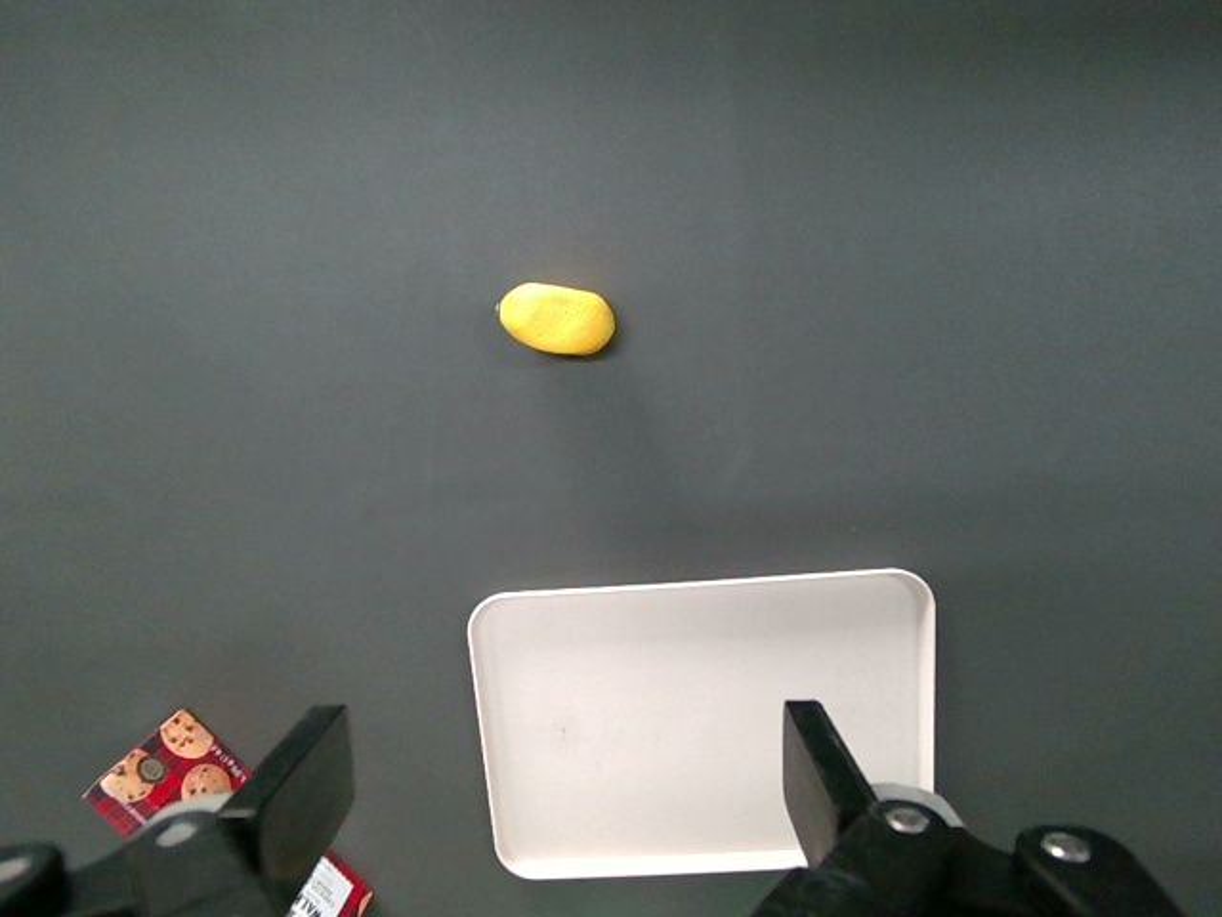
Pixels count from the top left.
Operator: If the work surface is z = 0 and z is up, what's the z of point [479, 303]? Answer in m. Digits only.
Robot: 0.000
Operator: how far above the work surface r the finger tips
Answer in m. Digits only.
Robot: 0.431
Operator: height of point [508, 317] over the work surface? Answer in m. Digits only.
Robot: 0.023
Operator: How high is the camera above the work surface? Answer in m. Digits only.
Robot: 0.582
